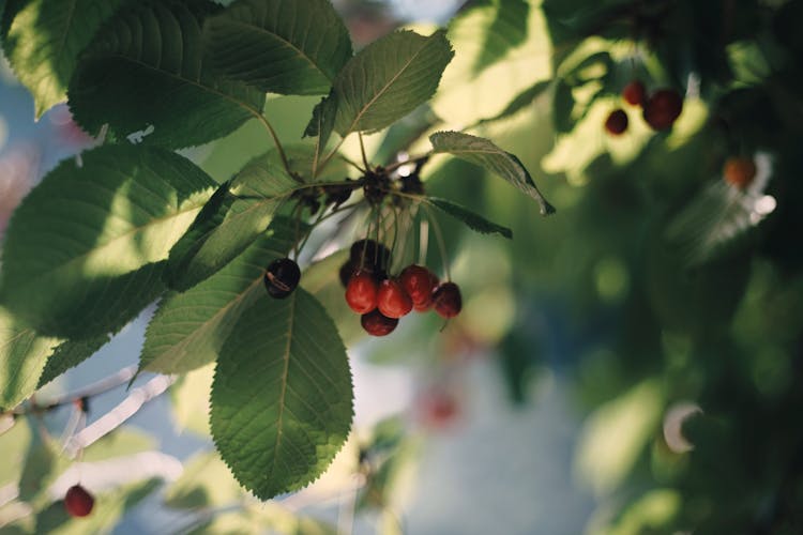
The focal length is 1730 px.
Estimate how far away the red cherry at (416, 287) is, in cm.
78.0
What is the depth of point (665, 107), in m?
0.876
